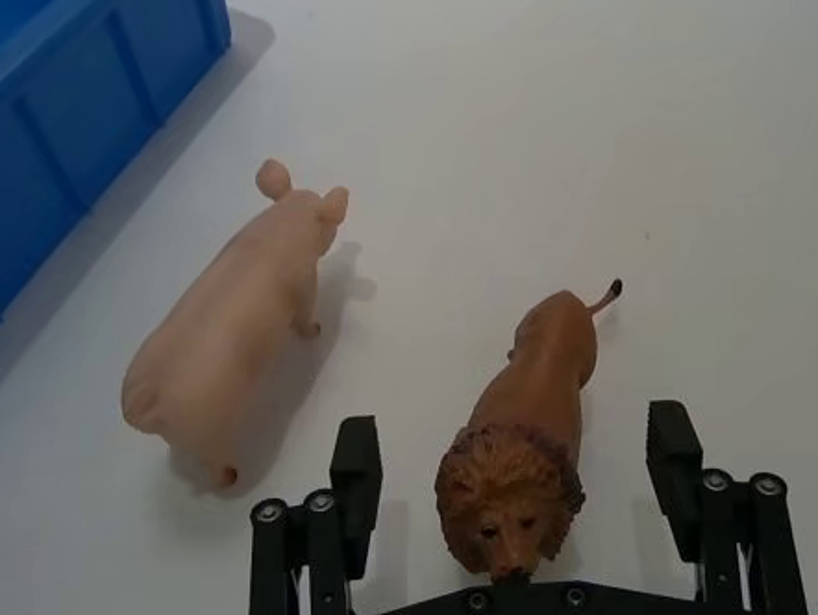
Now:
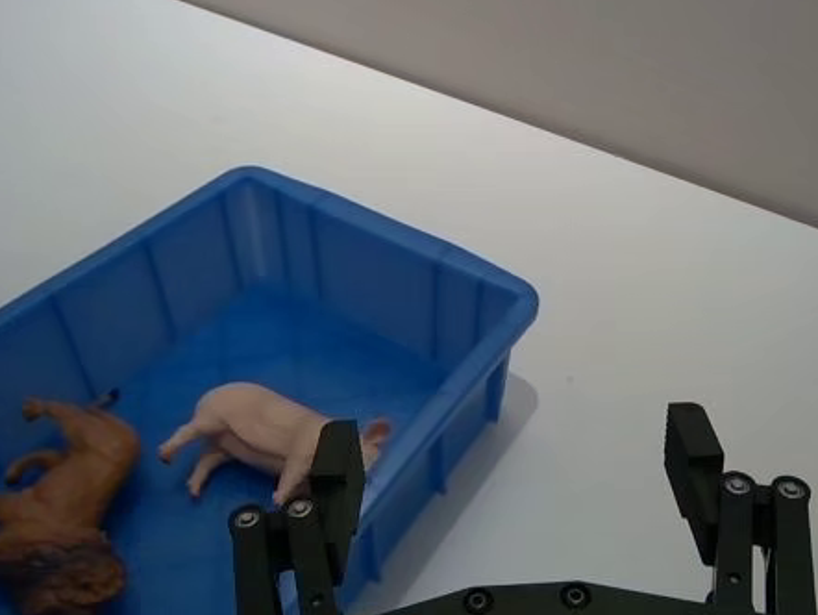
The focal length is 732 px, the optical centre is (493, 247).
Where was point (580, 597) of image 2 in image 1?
on the gripper
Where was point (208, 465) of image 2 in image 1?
out of view
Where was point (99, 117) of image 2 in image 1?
out of view
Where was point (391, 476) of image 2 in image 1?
[25, 54]
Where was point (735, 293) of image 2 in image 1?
out of view
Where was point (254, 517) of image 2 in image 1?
on the gripper
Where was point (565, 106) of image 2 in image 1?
out of view
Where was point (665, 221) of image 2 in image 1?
out of view
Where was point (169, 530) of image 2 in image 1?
out of view
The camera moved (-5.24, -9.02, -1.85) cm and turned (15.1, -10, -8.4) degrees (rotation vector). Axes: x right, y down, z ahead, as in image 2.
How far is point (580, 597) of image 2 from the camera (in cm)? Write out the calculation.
Match in image 1: it moves with the camera, so can't triangulate
Depth by eye ≈ 11.3 cm
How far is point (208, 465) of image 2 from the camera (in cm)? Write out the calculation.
Match in image 1: out of view, so can't triangulate
Depth by eye ≈ 30.9 cm
